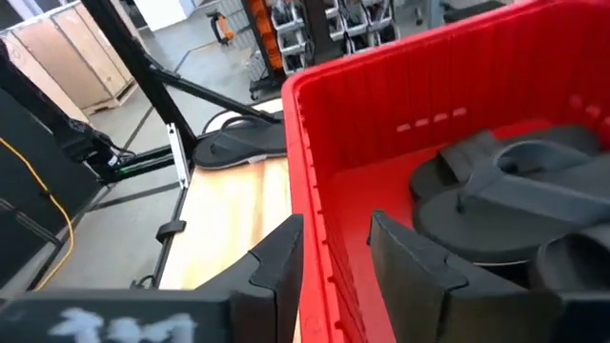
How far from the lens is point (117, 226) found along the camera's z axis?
204.2 centimetres

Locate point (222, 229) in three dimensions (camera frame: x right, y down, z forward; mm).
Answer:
(-155, 103, 572)

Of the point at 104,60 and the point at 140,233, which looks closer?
the point at 140,233

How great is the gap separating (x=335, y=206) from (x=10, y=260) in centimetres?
239.5

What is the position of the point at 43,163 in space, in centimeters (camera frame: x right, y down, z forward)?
(-184.0, -7.1, 213.3)

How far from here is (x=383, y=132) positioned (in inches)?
20.96

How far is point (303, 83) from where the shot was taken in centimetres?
45.9

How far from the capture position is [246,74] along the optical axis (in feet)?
10.845

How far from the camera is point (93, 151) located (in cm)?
75.4

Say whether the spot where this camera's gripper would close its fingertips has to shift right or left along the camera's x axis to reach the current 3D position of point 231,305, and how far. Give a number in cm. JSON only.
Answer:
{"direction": "left", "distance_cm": 1.9}

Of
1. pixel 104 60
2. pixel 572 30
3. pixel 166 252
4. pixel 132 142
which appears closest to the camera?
pixel 572 30

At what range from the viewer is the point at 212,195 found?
0.654m

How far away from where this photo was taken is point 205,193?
26.29 inches

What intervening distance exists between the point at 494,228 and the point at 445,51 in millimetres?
271

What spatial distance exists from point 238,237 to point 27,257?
226.4 cm

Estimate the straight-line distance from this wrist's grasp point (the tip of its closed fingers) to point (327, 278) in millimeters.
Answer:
119

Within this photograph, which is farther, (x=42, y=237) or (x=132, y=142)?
(x=132, y=142)

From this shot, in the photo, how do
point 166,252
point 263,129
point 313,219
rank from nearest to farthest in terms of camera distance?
point 313,219 → point 166,252 → point 263,129

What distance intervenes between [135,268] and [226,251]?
57.57 inches

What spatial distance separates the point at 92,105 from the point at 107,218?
7.419 feet

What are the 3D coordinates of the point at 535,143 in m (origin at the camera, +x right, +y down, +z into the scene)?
(0.252, -0.033, 0.336)

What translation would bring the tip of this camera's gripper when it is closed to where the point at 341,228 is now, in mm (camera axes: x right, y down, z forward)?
(46, 69, 383)

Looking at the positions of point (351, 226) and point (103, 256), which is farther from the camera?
point (103, 256)

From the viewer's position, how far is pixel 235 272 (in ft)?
0.208

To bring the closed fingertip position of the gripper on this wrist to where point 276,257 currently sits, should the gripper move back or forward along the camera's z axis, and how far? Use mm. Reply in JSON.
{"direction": "back", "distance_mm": 39}

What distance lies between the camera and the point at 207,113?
2.934m

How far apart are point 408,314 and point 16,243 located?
8.773ft
